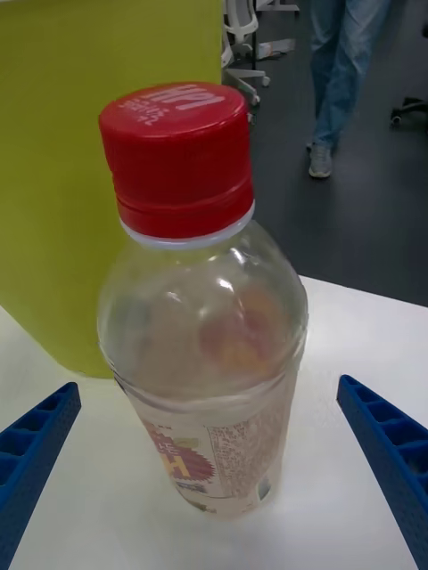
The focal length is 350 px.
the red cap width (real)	2.8 centimeters.
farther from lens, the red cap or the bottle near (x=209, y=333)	The bottle.
